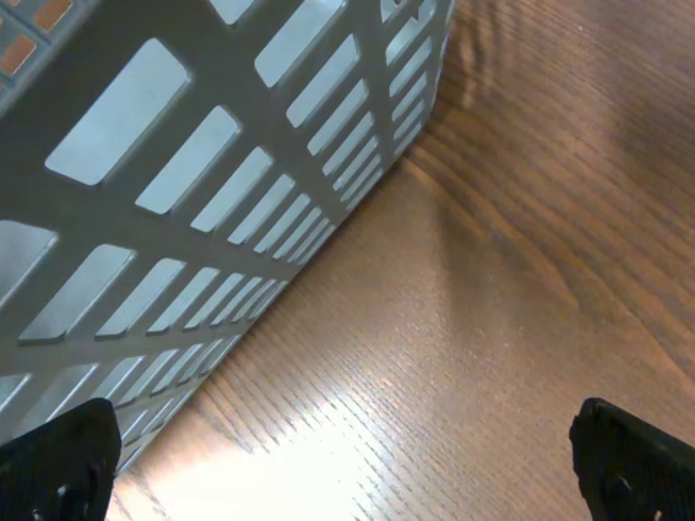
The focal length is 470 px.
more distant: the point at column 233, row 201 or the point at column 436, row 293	point at column 436, row 293
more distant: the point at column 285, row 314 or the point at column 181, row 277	point at column 285, row 314
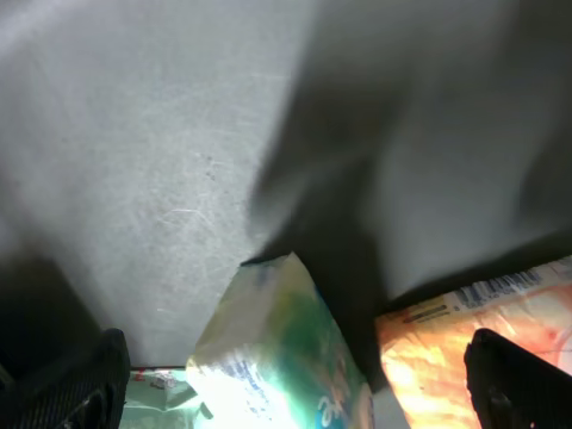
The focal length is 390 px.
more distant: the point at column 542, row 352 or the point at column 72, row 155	point at column 72, row 155
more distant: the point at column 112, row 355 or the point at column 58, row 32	point at column 58, row 32
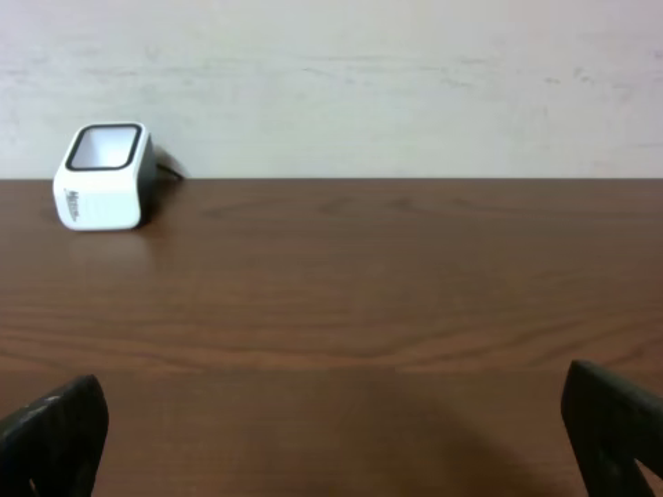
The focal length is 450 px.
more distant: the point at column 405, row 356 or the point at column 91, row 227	point at column 91, row 227
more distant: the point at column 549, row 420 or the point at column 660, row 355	point at column 660, row 355
